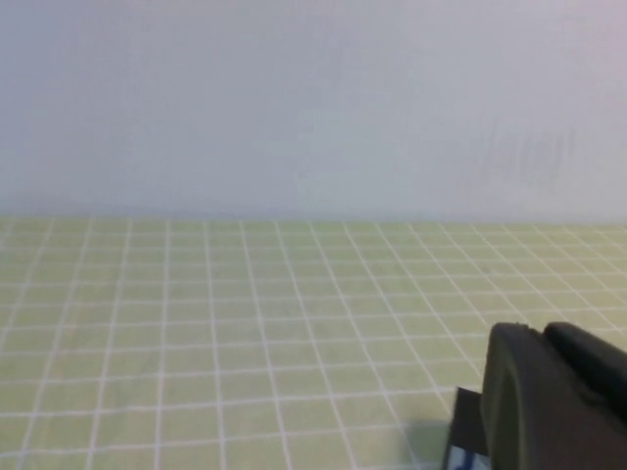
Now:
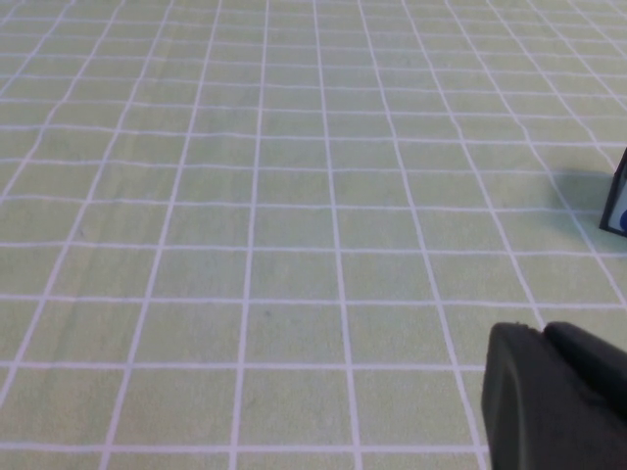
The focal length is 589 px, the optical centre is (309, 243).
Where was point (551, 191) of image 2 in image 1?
[401, 444]
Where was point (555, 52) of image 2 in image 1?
[406, 292]
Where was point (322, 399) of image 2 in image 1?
out of view
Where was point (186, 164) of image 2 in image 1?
[93, 448]
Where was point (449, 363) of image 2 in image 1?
out of view
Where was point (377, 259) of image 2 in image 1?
out of view
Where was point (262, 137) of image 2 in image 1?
[161, 408]
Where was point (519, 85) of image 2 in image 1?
[377, 330]
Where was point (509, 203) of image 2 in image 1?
[368, 460]
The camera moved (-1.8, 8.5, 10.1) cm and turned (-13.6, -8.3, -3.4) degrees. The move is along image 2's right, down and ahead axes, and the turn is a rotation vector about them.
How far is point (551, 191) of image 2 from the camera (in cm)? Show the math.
Match in image 1: (401, 444)
Lens distortion: small
Corrected for the turn = (401, 444) rotated by (13.6, 8.3, 3.4) degrees = (476, 308)
Shift in y = 308 - 191 = 117 px
Pixels from centre = 308 - 243 = 65 px
Depth = (focal length × move down - pixels from centre × move ahead) / shift = (589 × 8.5 - 65 × 10.1) / 117 = (5006.5 - 656.5) / 117 = 4350 / 117 = 37.2 cm
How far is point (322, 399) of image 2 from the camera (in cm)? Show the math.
Match in image 1: out of view, so can't triangulate
Estimated depth ≈ 25.2 cm
